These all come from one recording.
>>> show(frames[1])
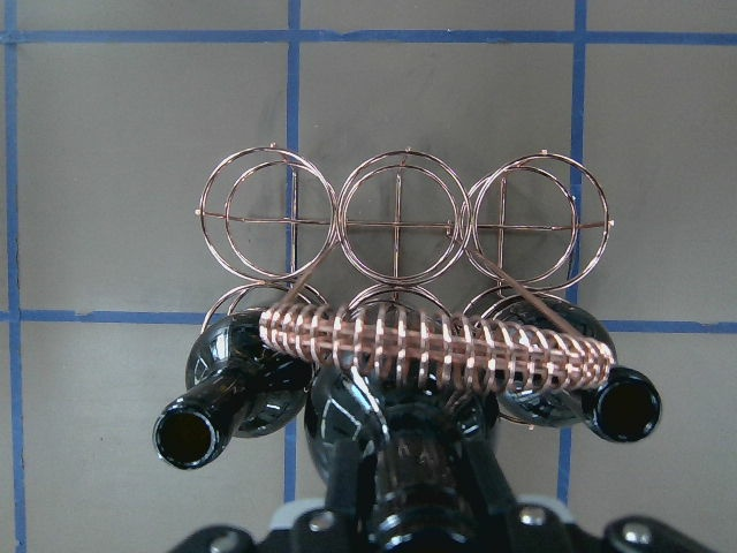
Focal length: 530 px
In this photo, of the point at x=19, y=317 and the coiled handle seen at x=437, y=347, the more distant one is the point at x=19, y=317.
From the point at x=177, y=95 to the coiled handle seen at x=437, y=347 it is forty centimetres.
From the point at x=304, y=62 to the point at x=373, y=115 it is seven centimetres.
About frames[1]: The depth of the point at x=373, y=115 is forty-five centimetres.
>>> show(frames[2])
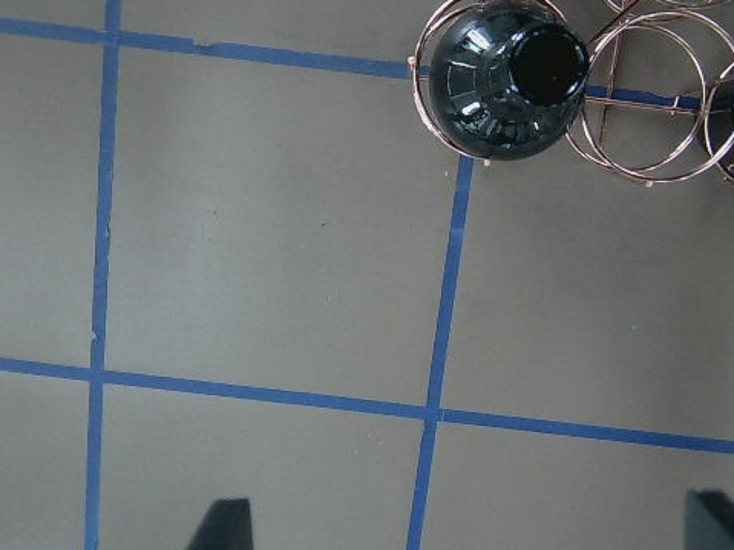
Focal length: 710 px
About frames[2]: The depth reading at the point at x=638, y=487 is fifty-two centimetres.
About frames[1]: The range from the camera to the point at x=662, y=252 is forty-five centimetres.
